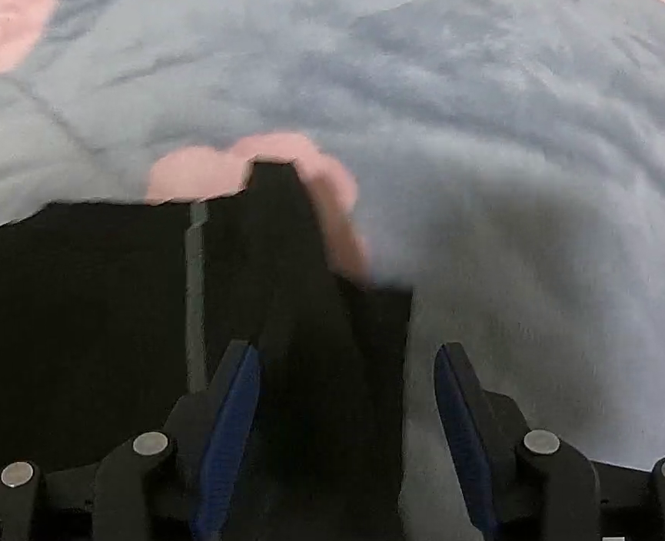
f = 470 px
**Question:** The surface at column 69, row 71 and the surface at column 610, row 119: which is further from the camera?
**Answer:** the surface at column 69, row 71

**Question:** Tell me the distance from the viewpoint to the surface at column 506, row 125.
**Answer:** 0.242m

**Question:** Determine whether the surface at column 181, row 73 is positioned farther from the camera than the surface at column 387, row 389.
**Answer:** yep

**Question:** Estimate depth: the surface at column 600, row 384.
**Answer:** 0.193m

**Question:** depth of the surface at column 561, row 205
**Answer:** 0.224m

